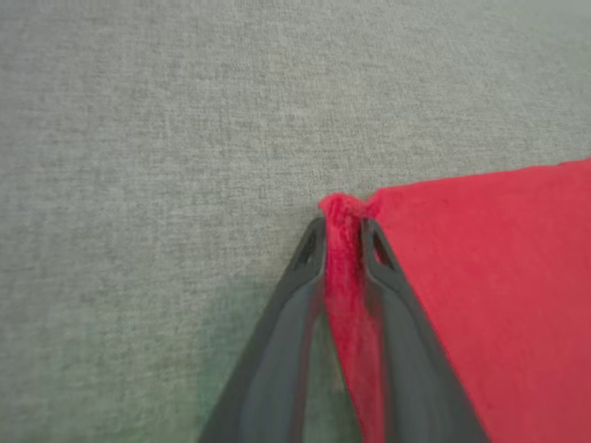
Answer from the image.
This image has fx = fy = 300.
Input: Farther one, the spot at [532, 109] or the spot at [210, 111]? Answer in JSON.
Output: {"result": "spot at [532, 109]"}
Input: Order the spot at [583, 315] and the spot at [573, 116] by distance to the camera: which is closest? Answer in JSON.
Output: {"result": "spot at [583, 315]"}
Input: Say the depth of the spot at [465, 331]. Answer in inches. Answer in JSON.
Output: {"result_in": 3.7}
